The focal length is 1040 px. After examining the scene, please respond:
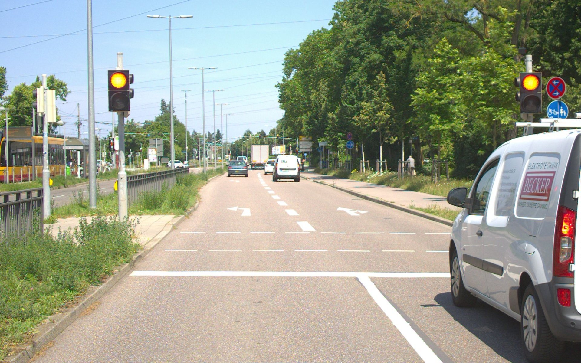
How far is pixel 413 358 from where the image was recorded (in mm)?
8011

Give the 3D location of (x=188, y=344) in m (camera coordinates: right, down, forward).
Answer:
(-0.82, 1.36, 8.56)

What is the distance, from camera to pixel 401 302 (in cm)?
1104

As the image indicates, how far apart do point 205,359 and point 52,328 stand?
5.00 feet

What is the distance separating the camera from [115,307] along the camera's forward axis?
34.3ft

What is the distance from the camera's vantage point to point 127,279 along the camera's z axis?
503 inches

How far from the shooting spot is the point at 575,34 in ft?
162

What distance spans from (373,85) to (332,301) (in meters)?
59.7

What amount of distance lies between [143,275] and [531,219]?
21.7 ft

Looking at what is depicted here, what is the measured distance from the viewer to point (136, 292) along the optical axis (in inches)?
460

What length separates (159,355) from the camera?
7961mm

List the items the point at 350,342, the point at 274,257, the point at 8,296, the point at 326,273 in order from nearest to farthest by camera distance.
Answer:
the point at 350,342
the point at 8,296
the point at 326,273
the point at 274,257

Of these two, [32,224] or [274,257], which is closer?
[32,224]

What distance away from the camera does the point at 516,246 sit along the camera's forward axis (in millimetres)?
8271

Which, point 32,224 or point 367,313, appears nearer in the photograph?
point 367,313

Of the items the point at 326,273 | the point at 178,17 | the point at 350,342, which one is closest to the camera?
the point at 350,342

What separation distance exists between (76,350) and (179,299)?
2904 millimetres

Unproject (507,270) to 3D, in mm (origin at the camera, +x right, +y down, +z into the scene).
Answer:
(1801, 761, 8545)

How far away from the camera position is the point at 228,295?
11.5 m

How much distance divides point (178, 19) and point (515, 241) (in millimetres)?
45754

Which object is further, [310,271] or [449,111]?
[449,111]

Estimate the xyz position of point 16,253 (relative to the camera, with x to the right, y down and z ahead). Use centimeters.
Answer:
(-318, 87, 1211)

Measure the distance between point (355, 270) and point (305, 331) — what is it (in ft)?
16.3
